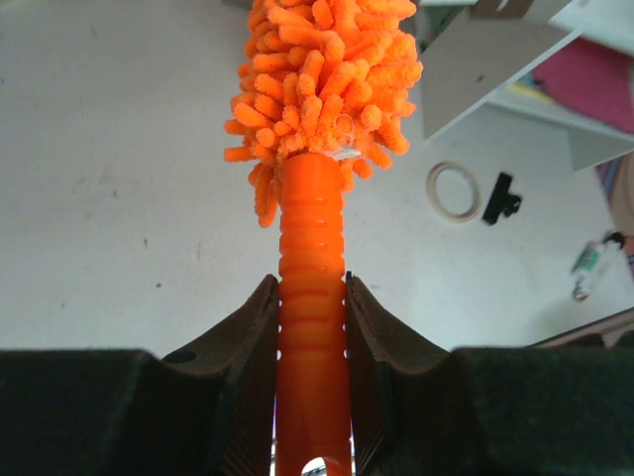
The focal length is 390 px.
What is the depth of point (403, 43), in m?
0.153
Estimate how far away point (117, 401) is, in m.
0.032
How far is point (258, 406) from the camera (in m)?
0.083
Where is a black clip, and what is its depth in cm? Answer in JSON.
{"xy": [502, 202], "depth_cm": 60.4}
